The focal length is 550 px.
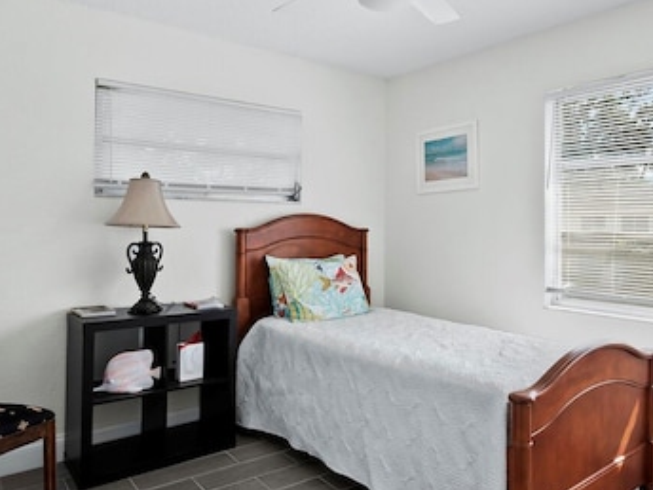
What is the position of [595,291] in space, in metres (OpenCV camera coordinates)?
(1.53, 0.26, 3.04)

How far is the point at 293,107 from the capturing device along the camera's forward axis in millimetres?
3915

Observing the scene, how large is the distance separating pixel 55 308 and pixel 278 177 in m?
1.58

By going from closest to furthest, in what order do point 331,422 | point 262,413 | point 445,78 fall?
1. point 331,422
2. point 262,413
3. point 445,78

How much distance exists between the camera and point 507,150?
347 centimetres

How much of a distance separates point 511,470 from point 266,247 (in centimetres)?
225

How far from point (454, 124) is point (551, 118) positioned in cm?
75

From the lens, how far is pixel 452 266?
12.7 ft

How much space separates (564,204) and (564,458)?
166 centimetres

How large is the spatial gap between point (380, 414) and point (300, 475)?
70 centimetres

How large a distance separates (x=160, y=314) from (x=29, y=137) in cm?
115

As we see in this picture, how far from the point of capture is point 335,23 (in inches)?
127

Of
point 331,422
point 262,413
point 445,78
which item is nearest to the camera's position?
point 331,422

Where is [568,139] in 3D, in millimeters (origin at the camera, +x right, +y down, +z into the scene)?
(1440, -627, 3151)

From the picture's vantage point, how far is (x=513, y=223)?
3440 millimetres

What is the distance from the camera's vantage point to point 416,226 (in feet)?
13.6

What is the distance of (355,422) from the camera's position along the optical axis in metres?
2.59

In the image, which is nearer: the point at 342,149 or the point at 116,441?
the point at 116,441

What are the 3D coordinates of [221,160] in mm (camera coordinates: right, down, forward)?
(-675, -556, 3612)

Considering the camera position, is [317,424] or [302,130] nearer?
[317,424]

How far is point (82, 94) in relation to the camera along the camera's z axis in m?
3.13

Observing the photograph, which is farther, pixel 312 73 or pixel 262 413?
pixel 312 73

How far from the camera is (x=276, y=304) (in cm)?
355
